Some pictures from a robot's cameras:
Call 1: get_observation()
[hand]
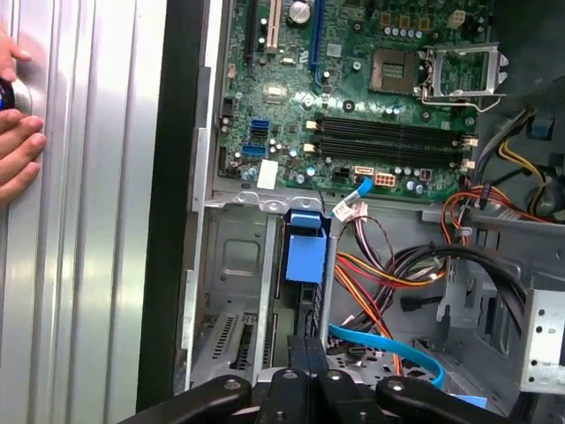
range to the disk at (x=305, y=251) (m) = 0.200
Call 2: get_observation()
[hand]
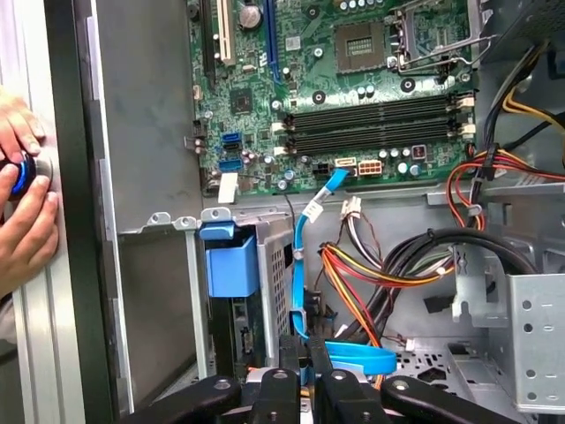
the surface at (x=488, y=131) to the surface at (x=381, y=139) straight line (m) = 0.082
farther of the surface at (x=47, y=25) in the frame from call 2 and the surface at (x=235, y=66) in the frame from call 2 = surface at (x=235, y=66) in the frame from call 2
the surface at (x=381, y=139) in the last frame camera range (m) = 0.292
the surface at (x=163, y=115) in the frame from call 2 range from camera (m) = 0.290
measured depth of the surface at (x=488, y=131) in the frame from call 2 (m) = 0.270
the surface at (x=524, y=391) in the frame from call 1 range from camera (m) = 0.222
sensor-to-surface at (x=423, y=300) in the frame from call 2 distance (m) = 0.311
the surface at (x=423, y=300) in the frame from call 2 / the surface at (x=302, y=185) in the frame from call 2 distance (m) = 0.149
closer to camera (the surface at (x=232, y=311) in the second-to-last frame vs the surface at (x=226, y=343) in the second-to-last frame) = surface at (x=226, y=343) in the second-to-last frame
